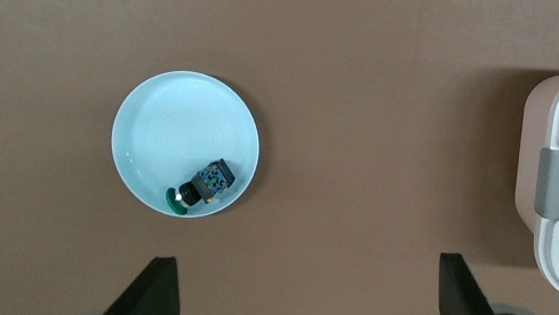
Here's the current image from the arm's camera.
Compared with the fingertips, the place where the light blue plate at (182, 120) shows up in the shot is higher.
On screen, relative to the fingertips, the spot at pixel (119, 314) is lower.
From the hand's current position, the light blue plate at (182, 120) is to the left.
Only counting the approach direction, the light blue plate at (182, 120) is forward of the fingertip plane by 16 in.
